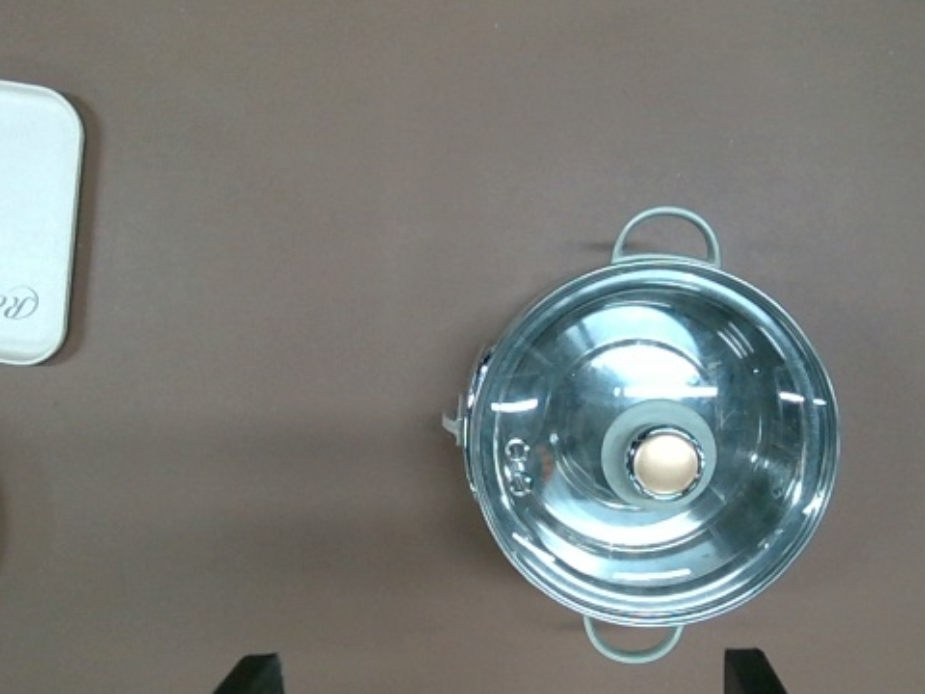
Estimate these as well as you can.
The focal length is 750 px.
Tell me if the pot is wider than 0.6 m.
no
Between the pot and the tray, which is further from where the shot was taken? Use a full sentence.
Of the tray and the pot, the one sitting further away is the tray.
